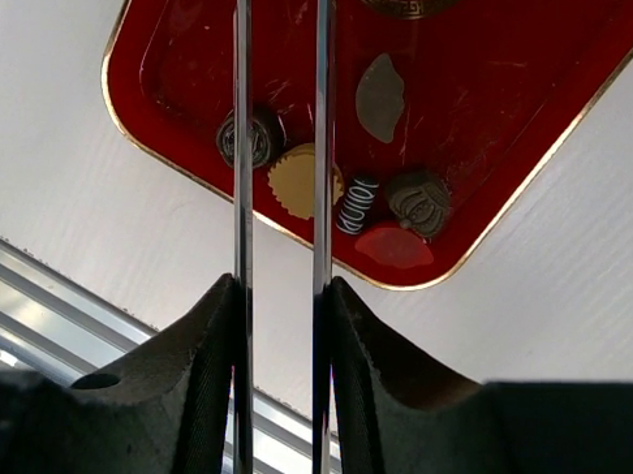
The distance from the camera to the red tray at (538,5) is 18.6cm.
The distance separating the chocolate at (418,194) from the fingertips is 8.2cm.
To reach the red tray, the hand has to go right.
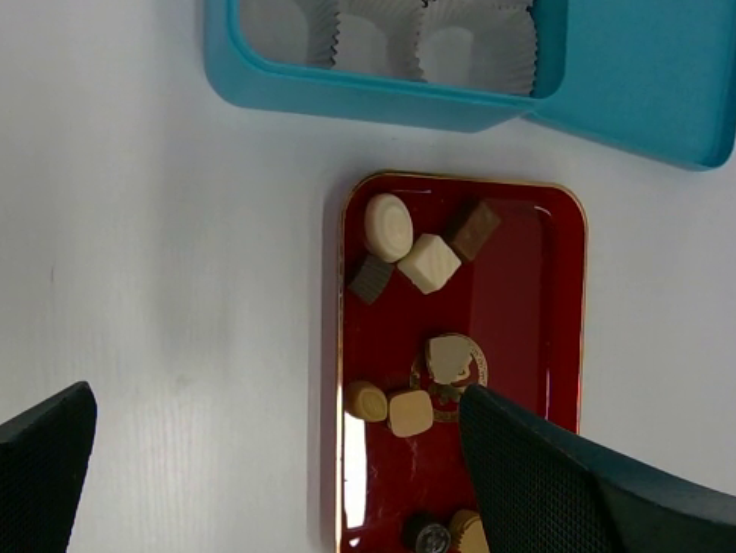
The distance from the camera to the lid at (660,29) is 40.1cm.
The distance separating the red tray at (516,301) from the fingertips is 27.4cm.
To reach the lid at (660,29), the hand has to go right.
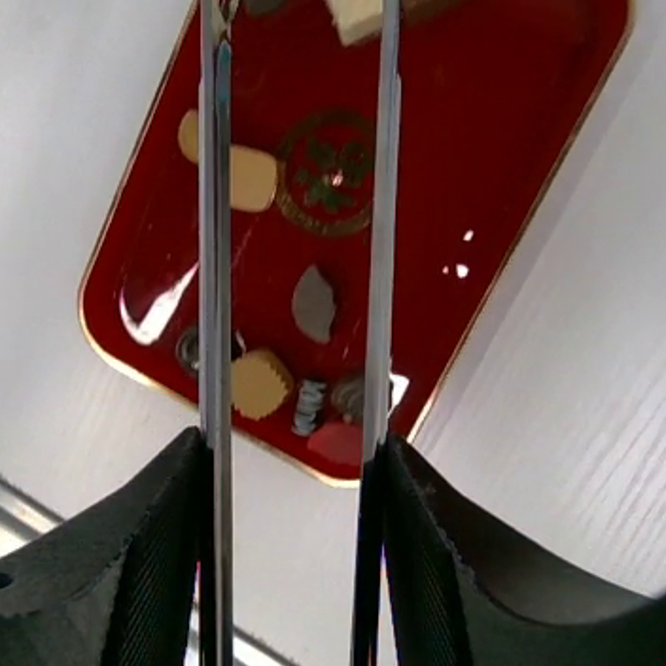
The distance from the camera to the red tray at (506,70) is 30.0cm.
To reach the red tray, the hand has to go right.
